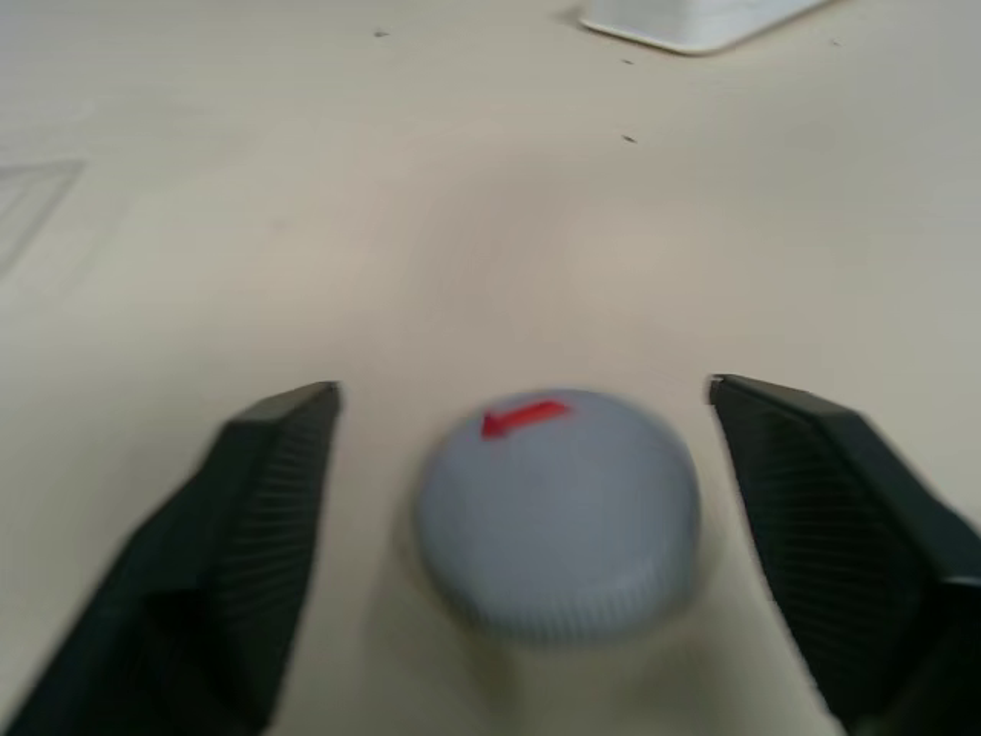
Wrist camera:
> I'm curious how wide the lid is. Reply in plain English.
That'd be about 4.5 centimeters.
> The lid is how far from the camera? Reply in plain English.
The camera is 9.2 centimeters from the lid.
